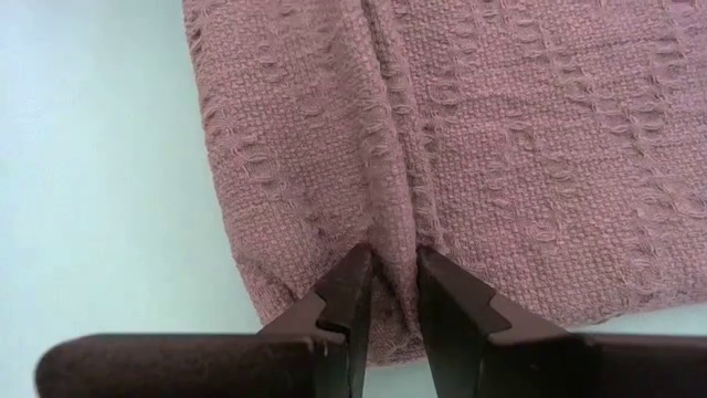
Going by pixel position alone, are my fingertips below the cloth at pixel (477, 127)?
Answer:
yes
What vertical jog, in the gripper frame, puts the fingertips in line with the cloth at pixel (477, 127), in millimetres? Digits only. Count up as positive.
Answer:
37
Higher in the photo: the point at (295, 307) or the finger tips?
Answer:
the finger tips
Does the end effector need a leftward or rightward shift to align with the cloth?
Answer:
right
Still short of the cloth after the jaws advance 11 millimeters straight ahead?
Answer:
yes
